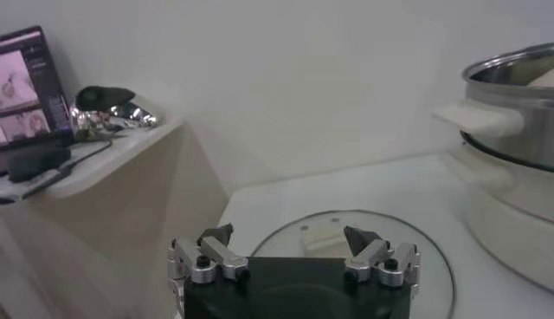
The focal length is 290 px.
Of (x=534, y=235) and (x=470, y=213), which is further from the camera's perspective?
(x=470, y=213)

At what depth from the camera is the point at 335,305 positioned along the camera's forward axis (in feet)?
0.413

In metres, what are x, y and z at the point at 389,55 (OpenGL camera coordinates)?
(0.227, 0.214, -0.576)

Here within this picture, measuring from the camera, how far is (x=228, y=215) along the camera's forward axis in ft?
1.984

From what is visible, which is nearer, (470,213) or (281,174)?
(470,213)

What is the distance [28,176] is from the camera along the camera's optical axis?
0.413m

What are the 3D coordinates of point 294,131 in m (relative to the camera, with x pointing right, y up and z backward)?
(0.037, 0.067, -0.656)

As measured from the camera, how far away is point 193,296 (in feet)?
0.442

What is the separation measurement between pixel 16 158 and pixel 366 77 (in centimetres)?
63.8

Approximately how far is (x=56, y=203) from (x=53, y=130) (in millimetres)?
262

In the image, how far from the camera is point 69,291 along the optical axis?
3.064 ft

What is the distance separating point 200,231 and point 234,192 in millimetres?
167

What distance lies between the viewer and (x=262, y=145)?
26.66 inches

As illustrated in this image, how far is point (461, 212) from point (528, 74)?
0.696 ft

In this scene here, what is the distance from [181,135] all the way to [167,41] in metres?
0.212

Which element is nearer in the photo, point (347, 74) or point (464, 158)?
point (464, 158)

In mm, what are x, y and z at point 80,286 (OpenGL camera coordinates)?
(-646, -410, -921)

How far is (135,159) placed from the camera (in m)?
0.724

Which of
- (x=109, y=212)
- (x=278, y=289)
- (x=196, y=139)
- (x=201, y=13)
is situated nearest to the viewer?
(x=278, y=289)

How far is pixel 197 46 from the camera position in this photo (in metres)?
0.607

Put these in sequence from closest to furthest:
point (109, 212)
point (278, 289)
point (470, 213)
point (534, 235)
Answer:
point (278, 289)
point (534, 235)
point (470, 213)
point (109, 212)

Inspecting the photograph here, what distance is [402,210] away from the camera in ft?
1.591
